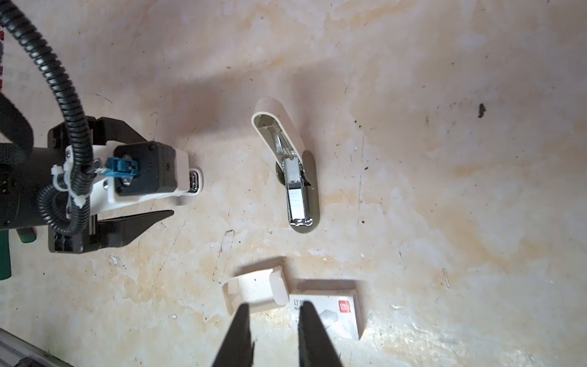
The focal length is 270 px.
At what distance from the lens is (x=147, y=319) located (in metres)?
0.34

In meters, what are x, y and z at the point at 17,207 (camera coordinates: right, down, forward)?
(-0.187, 0.015, 0.171)

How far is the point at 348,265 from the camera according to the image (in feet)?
0.77

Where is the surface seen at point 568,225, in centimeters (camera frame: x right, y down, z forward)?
(16.4, 2.3, 18.0)

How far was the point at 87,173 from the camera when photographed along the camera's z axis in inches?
5.91

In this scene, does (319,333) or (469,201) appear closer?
(319,333)

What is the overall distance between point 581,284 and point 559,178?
5.9cm

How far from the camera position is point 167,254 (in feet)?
1.05

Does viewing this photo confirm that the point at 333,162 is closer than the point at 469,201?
No

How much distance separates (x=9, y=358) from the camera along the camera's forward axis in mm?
493

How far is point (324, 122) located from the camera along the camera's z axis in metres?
0.24

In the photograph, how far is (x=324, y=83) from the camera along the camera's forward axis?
0.24 metres

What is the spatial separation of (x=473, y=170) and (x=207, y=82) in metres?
0.26

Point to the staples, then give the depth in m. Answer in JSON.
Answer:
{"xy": [295, 198], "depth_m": 0.234}

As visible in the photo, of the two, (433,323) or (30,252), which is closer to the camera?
(433,323)

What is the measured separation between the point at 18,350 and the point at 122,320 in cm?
31.8

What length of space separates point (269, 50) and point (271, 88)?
0.118 feet

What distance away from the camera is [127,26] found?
1.172ft
